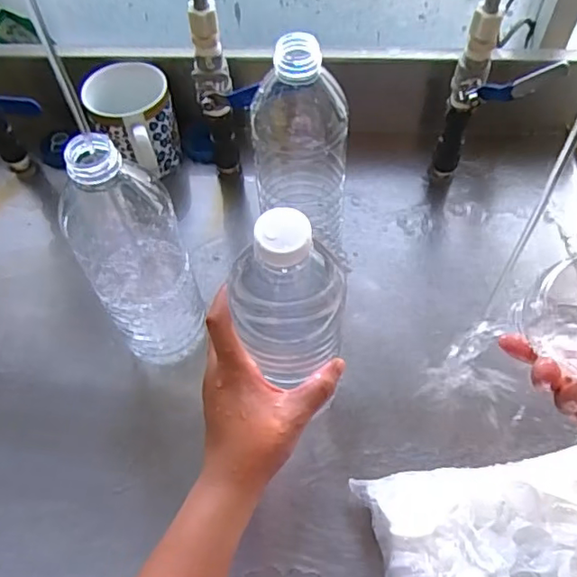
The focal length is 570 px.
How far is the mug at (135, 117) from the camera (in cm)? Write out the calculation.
Edge pixels: (154, 65), (154, 175)
True span ~ 11.9 cm
Span in pixels = 175 - 65 = 110 px
Distance = focal length * true span / span in pixels = 570 * 11.9 / 110 = 61.7 cm
